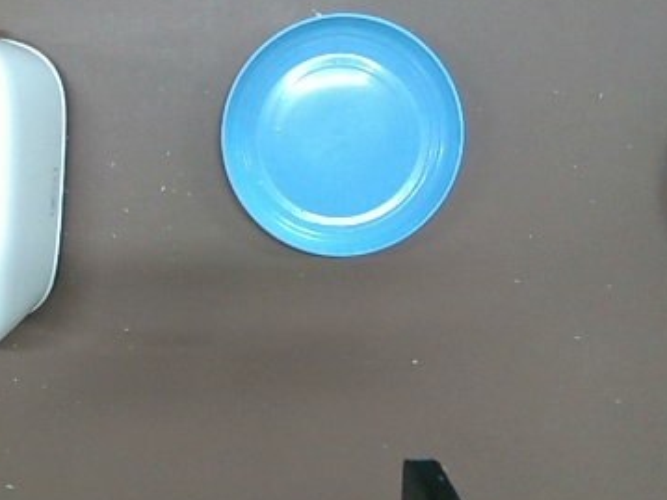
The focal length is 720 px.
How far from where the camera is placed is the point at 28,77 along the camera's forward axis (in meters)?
0.475

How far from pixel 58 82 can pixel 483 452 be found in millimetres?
497

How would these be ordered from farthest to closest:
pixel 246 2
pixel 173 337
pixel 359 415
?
pixel 359 415, pixel 173 337, pixel 246 2

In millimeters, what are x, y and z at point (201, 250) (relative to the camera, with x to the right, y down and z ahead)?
(-114, 0, 614)

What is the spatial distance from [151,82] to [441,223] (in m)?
0.277

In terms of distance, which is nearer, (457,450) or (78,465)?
(78,465)

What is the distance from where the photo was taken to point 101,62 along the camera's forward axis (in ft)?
1.870

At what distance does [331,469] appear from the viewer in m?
0.671

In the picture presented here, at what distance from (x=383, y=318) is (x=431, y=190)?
0.122 meters

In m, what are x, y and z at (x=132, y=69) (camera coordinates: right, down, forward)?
(-0.167, -0.150, 0.575)

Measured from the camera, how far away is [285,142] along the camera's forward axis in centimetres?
60.0

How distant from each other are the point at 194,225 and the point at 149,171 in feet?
0.196

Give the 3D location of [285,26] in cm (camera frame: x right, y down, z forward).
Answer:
(-4.1, -18.6, 58.9)

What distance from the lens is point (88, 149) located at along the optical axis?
582mm

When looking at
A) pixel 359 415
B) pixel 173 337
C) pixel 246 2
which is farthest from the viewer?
pixel 359 415

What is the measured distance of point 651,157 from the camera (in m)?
0.659

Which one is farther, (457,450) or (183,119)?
(457,450)

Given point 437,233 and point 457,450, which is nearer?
point 437,233

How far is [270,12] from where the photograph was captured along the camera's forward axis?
584 mm

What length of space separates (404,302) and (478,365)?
91mm

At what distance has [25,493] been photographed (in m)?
0.632

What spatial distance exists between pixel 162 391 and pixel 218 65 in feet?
0.945

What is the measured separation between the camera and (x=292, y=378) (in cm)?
64.9
